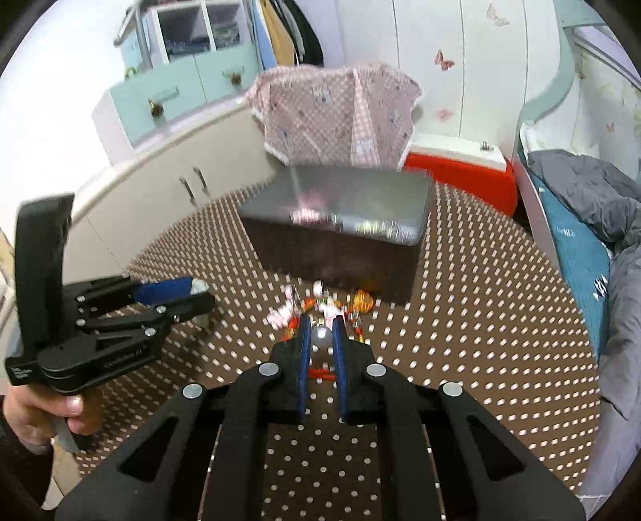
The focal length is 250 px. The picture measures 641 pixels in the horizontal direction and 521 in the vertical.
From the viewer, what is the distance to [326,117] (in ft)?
2.799

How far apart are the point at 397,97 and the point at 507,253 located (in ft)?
3.751

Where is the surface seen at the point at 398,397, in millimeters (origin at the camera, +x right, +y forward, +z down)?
(24, 63, 41)

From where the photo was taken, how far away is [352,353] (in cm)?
9.1

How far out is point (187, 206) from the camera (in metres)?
0.787

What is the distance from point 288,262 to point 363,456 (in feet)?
0.525

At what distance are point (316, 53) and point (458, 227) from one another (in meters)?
1.457

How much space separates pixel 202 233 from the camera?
0.305 metres

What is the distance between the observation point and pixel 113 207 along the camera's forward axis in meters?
0.533

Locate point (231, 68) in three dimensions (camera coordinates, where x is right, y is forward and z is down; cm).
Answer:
(-38.7, 80.4, -85.7)

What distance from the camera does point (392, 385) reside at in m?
0.069

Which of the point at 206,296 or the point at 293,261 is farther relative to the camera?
the point at 293,261

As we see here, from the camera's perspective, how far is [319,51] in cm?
107.9

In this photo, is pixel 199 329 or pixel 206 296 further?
pixel 199 329

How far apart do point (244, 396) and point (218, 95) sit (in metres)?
1.134

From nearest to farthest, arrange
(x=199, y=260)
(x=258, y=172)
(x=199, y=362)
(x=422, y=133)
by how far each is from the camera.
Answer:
(x=199, y=362) < (x=199, y=260) < (x=258, y=172) < (x=422, y=133)

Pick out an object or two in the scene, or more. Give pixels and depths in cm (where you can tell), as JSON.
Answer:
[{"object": "silvery pearl bead", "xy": [323, 337]}, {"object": "pink checked cloth", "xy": [341, 116], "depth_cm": 82.1}, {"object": "dark box", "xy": [341, 225], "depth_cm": 15.9}]

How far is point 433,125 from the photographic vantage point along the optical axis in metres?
1.268
